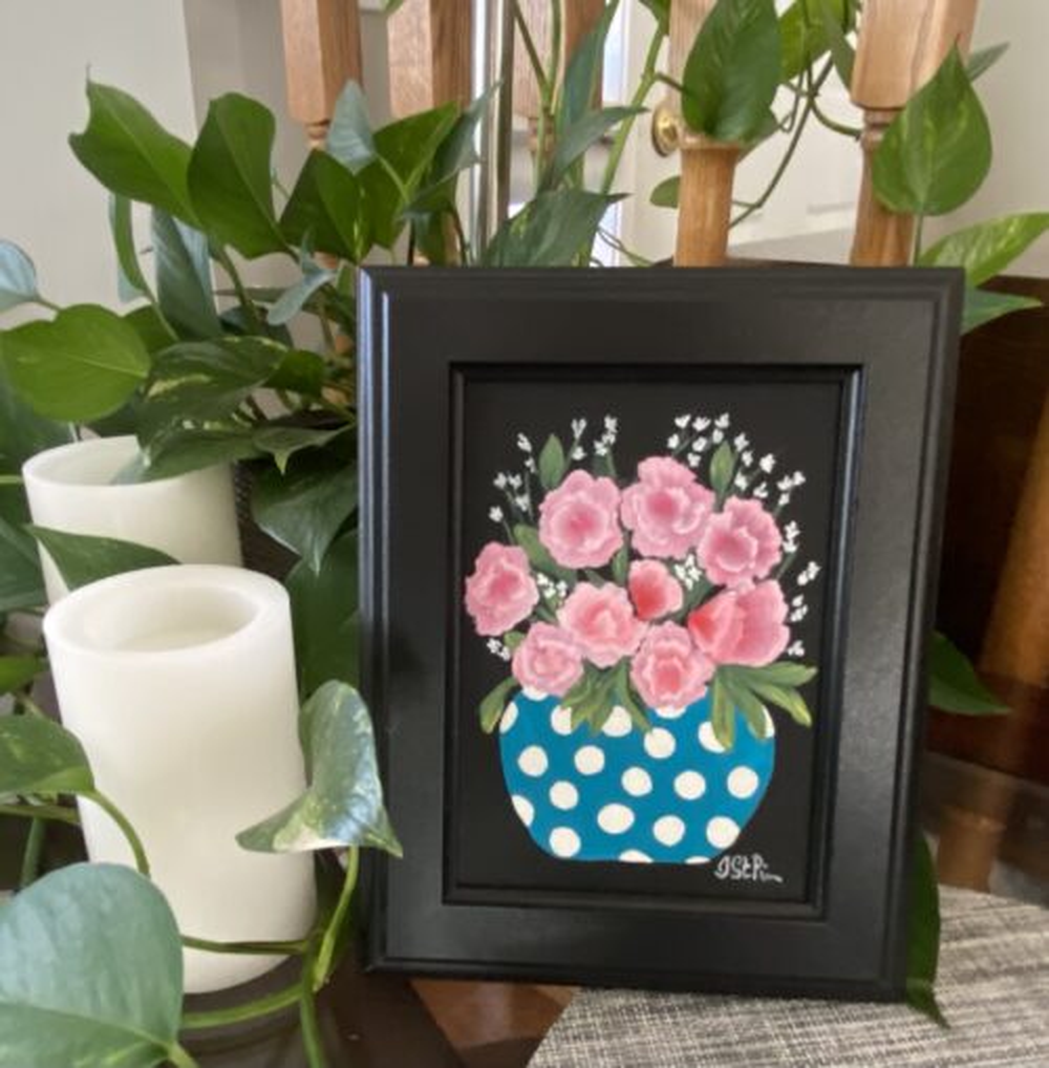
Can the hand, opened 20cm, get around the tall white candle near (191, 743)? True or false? True
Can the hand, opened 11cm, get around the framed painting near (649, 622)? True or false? False
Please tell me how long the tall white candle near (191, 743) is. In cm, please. 14.9cm
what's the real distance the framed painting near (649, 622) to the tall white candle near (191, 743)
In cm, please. 16.6cm
